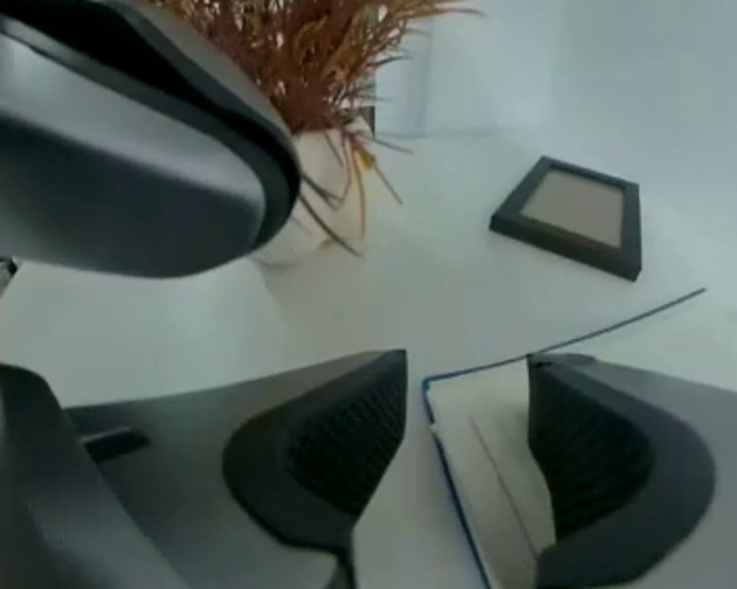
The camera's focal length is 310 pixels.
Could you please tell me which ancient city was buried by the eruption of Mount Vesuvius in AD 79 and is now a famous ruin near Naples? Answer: Pompeii
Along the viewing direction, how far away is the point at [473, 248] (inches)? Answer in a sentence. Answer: I'd estimate 8.2 inches.
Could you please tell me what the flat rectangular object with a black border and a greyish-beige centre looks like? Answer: A picture frame
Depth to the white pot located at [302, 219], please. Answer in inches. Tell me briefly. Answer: Roughly 7.6 inches.
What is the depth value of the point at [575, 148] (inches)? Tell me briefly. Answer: Looks like 11.8 inches.
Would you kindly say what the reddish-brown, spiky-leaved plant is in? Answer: The plant is in a white pot.
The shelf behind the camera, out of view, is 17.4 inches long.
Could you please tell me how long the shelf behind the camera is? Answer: 17.4 inches
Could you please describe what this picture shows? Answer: A gripper with two dark, textured fingers is over a white surface holding a reddish-brown plant in a white pot, a black-framed rectangular object and a pale item with a blue edge.
